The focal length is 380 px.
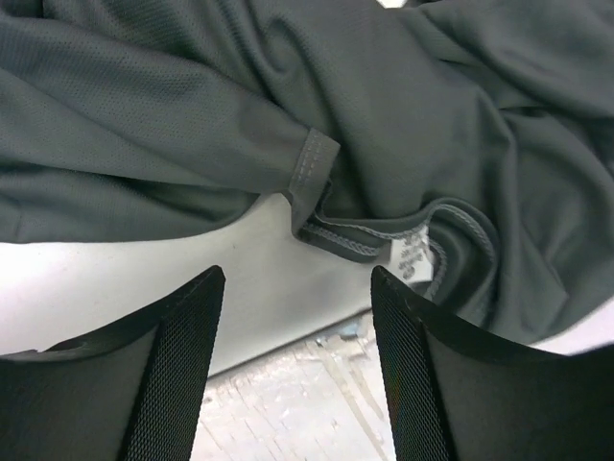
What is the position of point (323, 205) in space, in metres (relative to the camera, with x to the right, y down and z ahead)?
(0.005, -0.013, 0.168)

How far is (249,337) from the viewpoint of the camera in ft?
0.686

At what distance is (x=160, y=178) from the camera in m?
0.162

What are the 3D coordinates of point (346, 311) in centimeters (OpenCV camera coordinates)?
(1.8, 4.3, 20.4)

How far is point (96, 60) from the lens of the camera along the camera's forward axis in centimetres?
13.4

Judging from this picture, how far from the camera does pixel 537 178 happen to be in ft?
0.545

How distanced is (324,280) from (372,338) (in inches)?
1.64

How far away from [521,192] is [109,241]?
199 mm

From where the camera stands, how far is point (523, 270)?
170 millimetres

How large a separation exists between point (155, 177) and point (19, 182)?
0.062 metres

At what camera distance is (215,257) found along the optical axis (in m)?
0.198

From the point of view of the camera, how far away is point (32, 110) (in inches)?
5.88

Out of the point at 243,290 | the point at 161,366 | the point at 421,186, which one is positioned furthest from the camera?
the point at 243,290

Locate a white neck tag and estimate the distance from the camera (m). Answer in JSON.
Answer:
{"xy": [413, 257], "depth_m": 0.192}

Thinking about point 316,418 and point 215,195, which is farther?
point 316,418

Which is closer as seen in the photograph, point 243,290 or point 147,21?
point 147,21

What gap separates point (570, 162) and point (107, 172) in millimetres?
198

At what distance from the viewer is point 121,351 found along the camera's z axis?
0.228 feet
